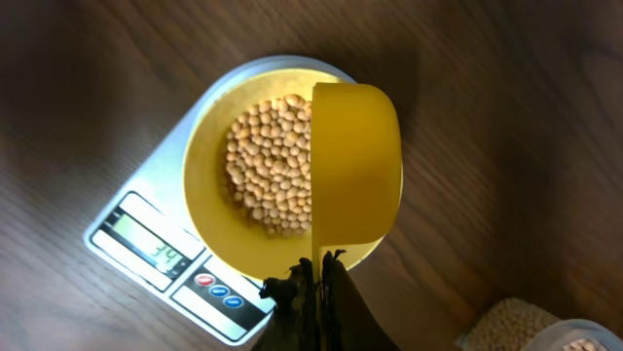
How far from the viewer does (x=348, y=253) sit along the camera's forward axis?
0.18 meters

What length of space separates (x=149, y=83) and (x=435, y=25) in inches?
8.62

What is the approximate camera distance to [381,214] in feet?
0.33

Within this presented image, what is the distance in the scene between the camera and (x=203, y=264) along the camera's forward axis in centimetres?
23.7

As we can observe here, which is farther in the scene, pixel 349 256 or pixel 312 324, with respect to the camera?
pixel 349 256

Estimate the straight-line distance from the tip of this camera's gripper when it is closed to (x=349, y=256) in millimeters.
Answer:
93

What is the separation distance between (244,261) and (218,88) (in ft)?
0.36

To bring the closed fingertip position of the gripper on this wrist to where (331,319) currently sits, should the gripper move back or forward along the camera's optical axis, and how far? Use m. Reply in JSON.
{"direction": "back", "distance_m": 0.030}

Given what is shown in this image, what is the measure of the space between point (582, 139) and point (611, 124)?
0.03m

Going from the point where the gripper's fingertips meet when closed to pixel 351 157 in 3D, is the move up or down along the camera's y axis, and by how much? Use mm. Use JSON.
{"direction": "up", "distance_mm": 40}

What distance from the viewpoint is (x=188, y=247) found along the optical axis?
0.762 feet

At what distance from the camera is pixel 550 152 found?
28.0 centimetres

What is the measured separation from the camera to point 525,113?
10.58 inches

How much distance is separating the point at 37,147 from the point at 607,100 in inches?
18.28

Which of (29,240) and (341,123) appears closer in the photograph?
(341,123)

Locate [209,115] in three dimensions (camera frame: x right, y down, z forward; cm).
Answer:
(-4.9, -2.9, 15.8)

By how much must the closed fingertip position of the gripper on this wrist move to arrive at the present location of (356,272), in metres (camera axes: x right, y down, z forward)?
(0.043, 0.052, 0.183)

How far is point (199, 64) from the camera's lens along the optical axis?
0.744 feet

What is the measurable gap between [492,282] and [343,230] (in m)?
0.28

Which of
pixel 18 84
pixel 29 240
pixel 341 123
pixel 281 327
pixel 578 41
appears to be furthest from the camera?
pixel 578 41

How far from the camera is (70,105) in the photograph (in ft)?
0.72

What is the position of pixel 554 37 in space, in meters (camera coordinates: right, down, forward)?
(0.203, -0.112, 0.258)

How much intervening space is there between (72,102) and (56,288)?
0.478ft

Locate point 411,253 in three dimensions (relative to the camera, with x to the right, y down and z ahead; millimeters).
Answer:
(92, 71, 282)

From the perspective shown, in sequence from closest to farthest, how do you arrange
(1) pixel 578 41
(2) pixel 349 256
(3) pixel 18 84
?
(2) pixel 349 256, (3) pixel 18 84, (1) pixel 578 41

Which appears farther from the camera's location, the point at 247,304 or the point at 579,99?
the point at 579,99

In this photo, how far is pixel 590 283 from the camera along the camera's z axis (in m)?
0.32
